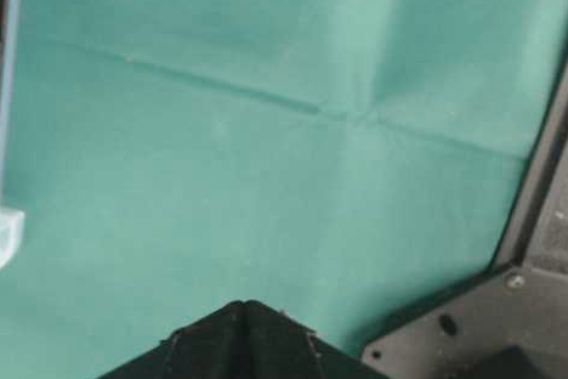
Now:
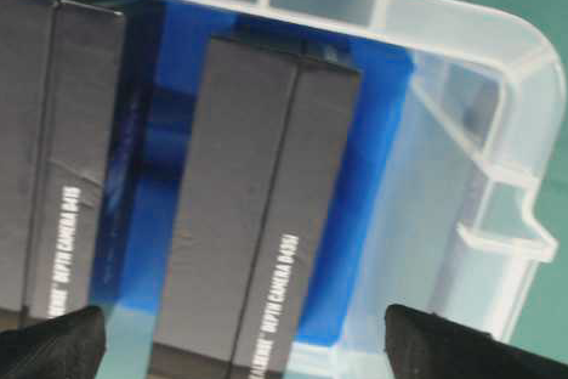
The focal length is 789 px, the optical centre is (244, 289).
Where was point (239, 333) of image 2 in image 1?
out of view
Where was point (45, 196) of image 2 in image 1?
out of view
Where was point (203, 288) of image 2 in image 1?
out of view
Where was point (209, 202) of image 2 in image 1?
out of view
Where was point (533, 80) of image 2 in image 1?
out of view
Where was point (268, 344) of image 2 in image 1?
out of view
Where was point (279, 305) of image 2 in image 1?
out of view
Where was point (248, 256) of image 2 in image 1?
out of view
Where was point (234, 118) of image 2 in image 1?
out of view
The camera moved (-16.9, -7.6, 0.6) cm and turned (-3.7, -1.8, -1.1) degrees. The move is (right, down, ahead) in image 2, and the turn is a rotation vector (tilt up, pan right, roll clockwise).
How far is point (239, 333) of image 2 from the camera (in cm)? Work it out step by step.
Match in image 1: out of view, so can't triangulate
Estimated depth ≈ 29.3 cm
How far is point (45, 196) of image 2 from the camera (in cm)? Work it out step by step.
Match in image 1: out of view, so can't triangulate
Estimated depth ≈ 28.0 cm
